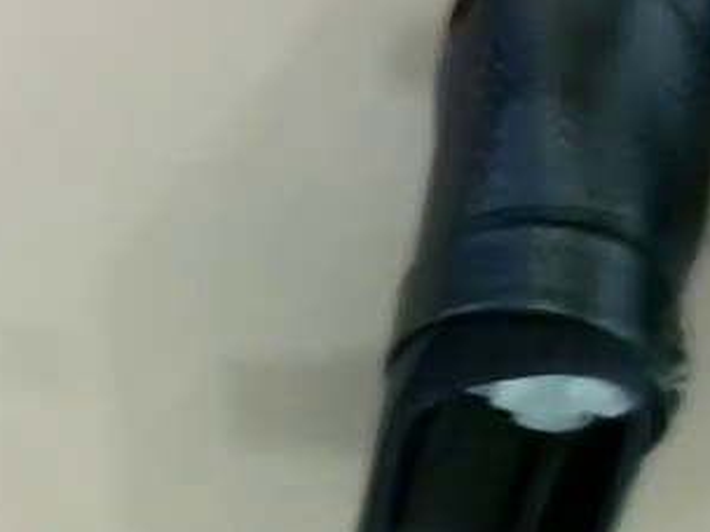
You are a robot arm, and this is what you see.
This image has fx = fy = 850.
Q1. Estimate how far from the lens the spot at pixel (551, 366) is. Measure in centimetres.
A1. 17.6 cm, roughly.

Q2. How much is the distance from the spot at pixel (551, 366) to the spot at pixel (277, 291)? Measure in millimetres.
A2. Approximately 124 mm.

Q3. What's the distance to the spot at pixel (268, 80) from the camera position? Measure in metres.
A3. Roughly 0.267 m.

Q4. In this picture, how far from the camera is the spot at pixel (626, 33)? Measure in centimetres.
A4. That's 20.6 cm.

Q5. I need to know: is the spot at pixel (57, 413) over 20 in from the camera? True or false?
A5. false

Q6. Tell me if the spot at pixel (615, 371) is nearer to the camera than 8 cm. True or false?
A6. false

